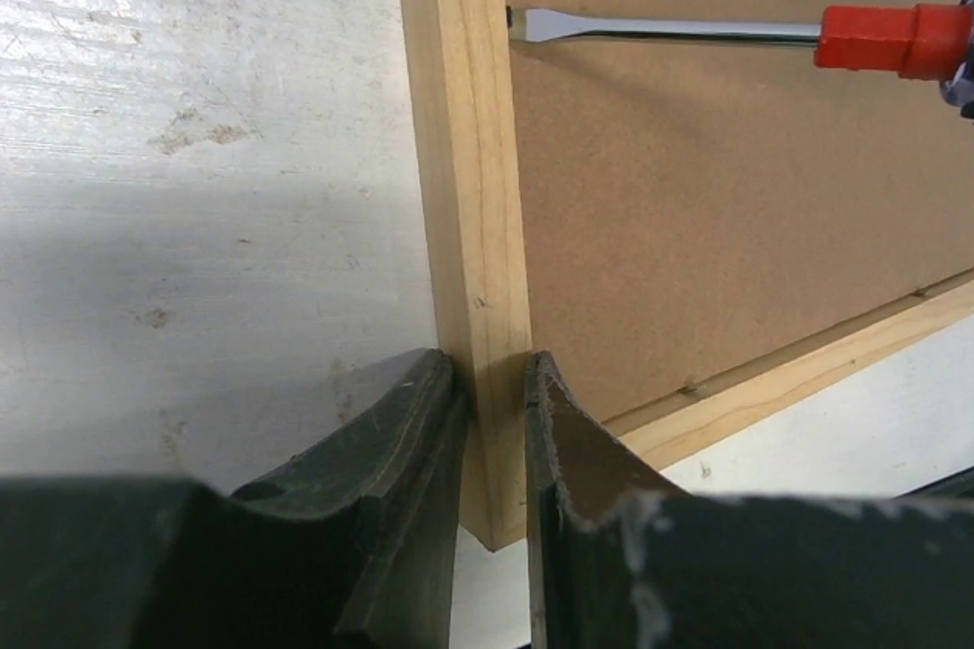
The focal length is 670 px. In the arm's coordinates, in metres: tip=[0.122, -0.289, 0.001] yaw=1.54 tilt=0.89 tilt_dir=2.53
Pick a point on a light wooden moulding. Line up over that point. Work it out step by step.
Light wooden moulding: pixel (491, 250)
Where the gripper would land: (485, 361)
Offset right in the image ≈ -0.006 m
Offset up in the image ≈ 0.027 m
Image right, in the arm's axes = (cos(yaw), sin(yaw)) = (cos(1.54), sin(1.54)) = (0.031, 1.000)
Image up, in the arm's axes = (-sin(yaw), cos(yaw)) = (-1.000, 0.031)
Move = offset right × image right + offset up × image up = -0.006 × (0.031, 1.000) + 0.027 × (-1.000, 0.031) = (-0.027, -0.005) m
Target = tip + move = (0.122, -0.289) + (-0.027, -0.005) = (0.095, -0.294) m
Length of the move = √((-0.027)² + (-0.005)²) = 0.027 m
Lined up before the move (within 0.02 m)? 0.027 ≥ 0.02, so no
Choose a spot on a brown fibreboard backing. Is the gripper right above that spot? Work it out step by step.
Brown fibreboard backing: pixel (761, 191)
Where the gripper would land: (485, 361)
Offset right in the image ≈ 0.087 m
Offset up in the image ≈ 0.036 m
Image right, in the arm's axes = (cos(yaw), sin(yaw)) = (cos(1.54), sin(1.54)) = (0.031, 1.000)
Image up, in the arm's axes = (-sin(yaw), cos(yaw)) = (-1.000, 0.031)
Move = offset right × image right + offset up × image up = 0.087 × (0.031, 1.000) + 0.036 × (-1.000, 0.031) = (-0.033, 0.088) m
Target = tip + move = (0.122, -0.289) + (-0.033, 0.088) = (0.089, -0.201) m
Length of the move = √((-0.033)² + 0.088²) = 0.094 m
Lined up (within 0.02 m)? 0.094 ≥ 0.02, so no
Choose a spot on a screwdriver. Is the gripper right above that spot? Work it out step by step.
Screwdriver: pixel (948, 44)
Where the gripper would land: (485, 361)
Offset right in the image ≈ 0.047 m
Offset up in the image ≈ 0.062 m
Image right, in the arm's axes = (cos(yaw), sin(yaw)) = (cos(1.54), sin(1.54)) = (0.031, 1.000)
Image up, in the arm's axes = (-sin(yaw), cos(yaw)) = (-1.000, 0.031)
Move = offset right × image right + offset up × image up = 0.047 × (0.031, 1.000) + 0.062 × (-1.000, 0.031) = (-0.061, 0.049) m
Target = tip + move = (0.122, -0.289) + (-0.061, 0.049) = (0.061, -0.240) m
Length of the move = √((-0.061)² + 0.049²) = 0.078 m
Lined up (within 0.02 m)? 0.078 ≥ 0.02, so no
